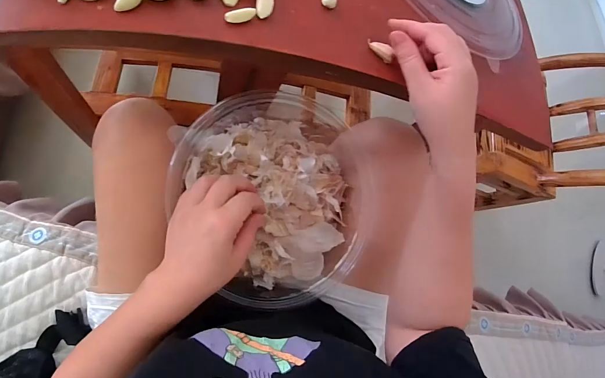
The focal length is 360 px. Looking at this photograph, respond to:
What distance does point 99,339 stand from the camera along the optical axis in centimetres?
28.8

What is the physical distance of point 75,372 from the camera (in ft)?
0.867

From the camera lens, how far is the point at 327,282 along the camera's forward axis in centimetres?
42.4

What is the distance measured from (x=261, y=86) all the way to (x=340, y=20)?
13.9 cm

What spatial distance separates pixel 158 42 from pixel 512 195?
102.6cm

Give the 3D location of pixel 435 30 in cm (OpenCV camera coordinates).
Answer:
(12.0, -13.6, 27.4)

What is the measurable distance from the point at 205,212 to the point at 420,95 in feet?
0.716

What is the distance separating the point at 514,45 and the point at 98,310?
0.640 metres

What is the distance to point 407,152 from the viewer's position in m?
0.440

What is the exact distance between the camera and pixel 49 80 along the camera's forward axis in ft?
1.357

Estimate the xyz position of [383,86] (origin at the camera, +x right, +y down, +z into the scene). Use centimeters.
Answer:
(7.8, -9.5, 31.9)

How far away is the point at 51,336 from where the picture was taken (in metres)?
0.381

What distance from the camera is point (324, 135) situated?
466mm

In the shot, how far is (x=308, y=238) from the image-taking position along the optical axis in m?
0.423

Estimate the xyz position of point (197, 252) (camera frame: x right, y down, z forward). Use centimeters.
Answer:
(-9.2, 5.6, 30.2)

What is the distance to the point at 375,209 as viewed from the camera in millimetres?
441
